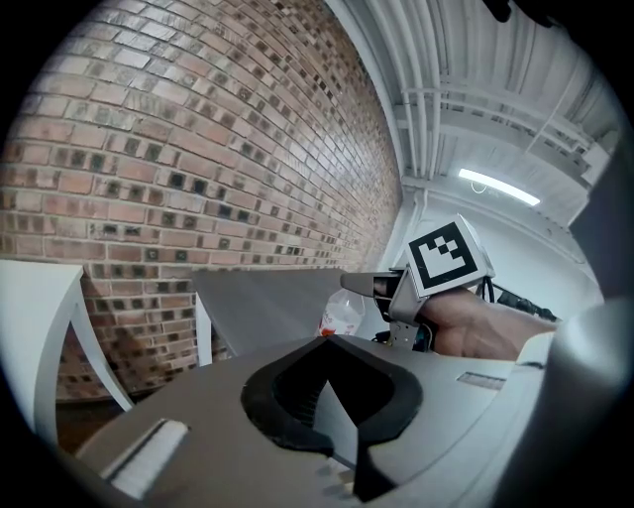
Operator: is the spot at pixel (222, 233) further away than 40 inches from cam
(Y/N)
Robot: N
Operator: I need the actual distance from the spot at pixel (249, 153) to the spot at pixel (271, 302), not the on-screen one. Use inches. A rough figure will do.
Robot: around 22 inches
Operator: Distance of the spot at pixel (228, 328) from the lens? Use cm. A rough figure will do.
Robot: around 30 centimetres
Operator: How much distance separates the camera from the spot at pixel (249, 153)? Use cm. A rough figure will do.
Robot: around 46 centimetres
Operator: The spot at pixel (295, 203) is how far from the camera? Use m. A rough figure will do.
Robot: around 0.74 metres
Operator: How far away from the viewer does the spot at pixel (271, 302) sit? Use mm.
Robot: around 487 millimetres
